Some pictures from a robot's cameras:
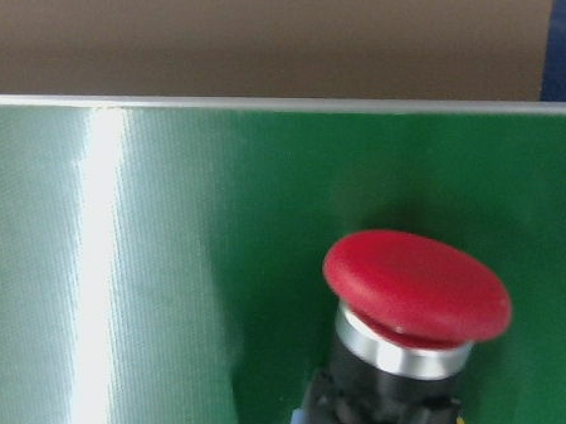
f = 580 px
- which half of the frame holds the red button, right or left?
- right
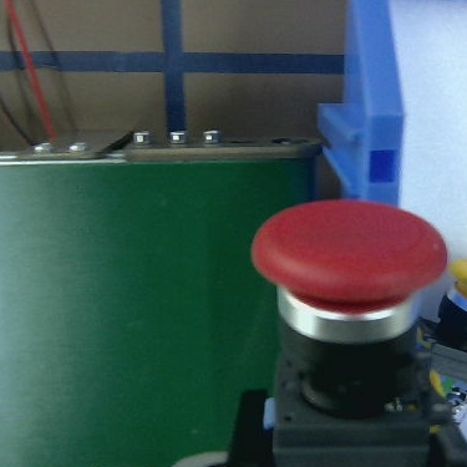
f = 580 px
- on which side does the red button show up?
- right
